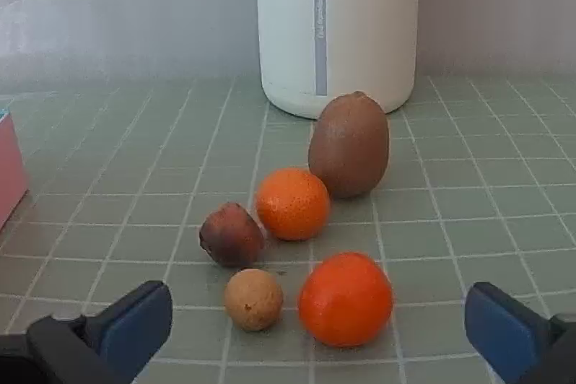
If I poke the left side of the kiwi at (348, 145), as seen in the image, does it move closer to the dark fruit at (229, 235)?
no
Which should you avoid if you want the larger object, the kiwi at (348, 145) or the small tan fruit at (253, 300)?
the small tan fruit
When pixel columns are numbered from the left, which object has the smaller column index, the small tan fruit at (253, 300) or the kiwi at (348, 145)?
the small tan fruit
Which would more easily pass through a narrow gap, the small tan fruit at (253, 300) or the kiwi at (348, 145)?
the small tan fruit
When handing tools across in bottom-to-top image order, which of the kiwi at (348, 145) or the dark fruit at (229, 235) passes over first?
the dark fruit
